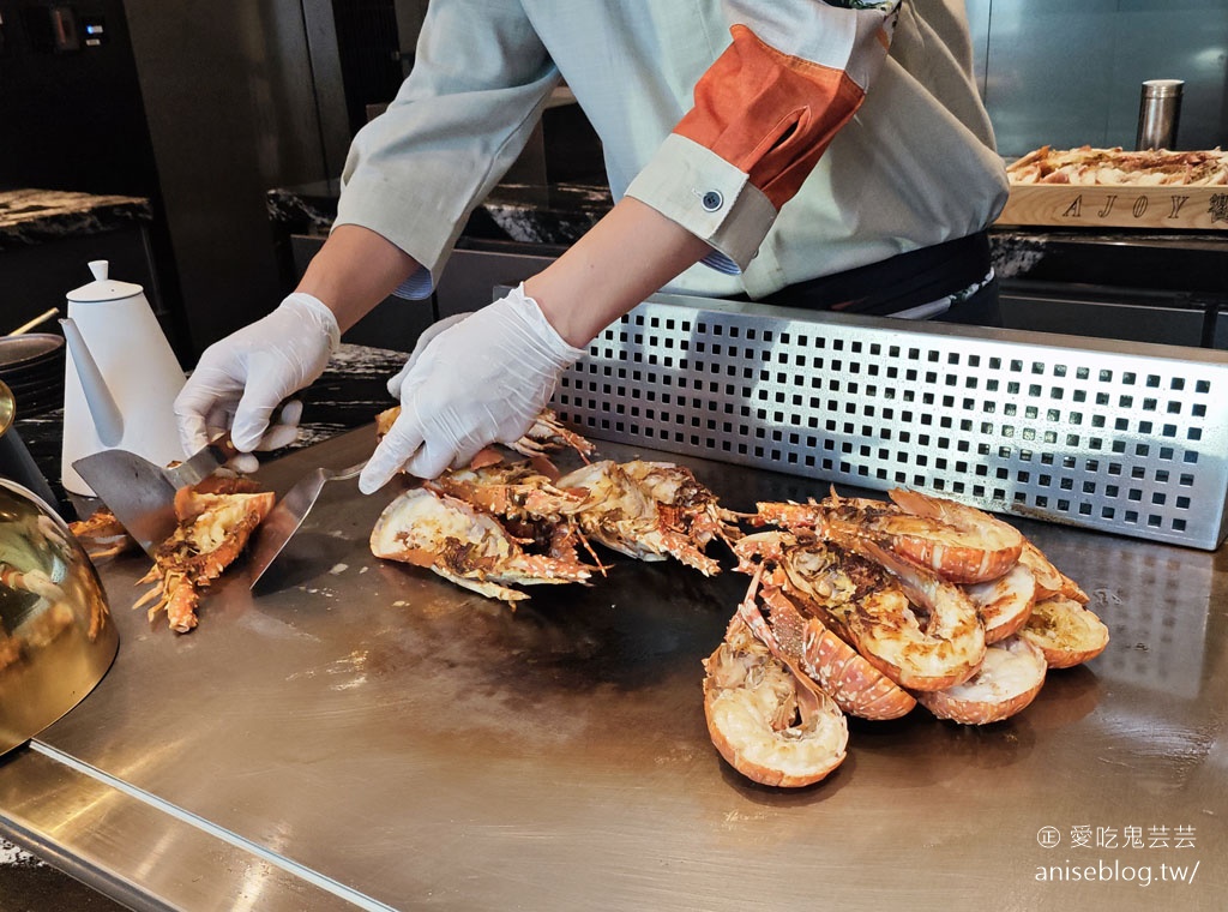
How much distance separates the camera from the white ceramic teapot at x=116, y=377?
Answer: The white ceramic teapot at x=116, y=377 sits about 143 cm away.
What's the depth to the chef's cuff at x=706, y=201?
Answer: The depth is 126 cm.
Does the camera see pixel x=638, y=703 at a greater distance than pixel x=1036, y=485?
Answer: no
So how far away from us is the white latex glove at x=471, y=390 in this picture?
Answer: I'd say 131 cm.
